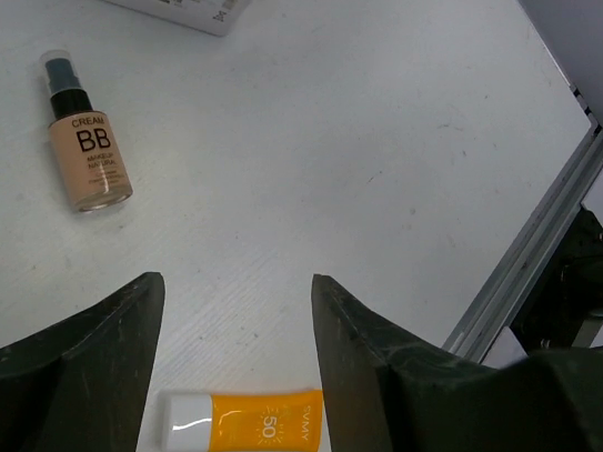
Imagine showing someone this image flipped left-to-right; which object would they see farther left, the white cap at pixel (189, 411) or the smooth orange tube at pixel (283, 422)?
the smooth orange tube
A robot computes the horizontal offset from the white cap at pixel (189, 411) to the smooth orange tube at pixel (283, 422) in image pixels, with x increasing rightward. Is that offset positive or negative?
positive
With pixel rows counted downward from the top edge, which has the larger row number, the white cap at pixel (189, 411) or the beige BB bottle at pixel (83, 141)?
the white cap
